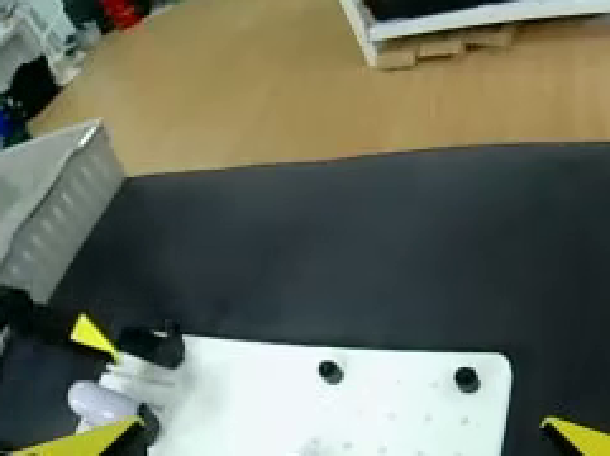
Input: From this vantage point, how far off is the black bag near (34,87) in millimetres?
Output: About 3661 millimetres
